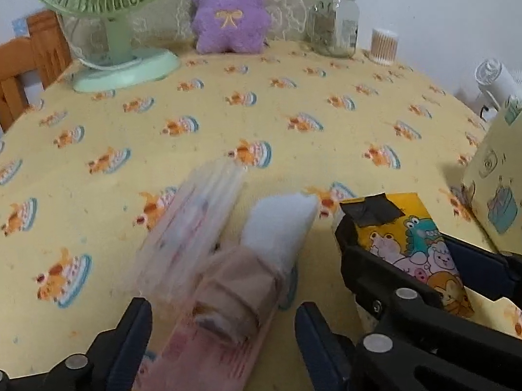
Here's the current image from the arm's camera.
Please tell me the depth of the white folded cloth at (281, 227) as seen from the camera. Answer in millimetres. About 145 millimetres
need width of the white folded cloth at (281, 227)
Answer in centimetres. About 3.2 centimetres
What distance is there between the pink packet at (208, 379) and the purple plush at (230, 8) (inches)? About 20.2 inches
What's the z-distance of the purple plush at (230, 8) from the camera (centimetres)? About 40.0 centimetres
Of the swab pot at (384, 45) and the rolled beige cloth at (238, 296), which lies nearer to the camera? The rolled beige cloth
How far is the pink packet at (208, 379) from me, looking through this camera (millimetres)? About 112 millimetres
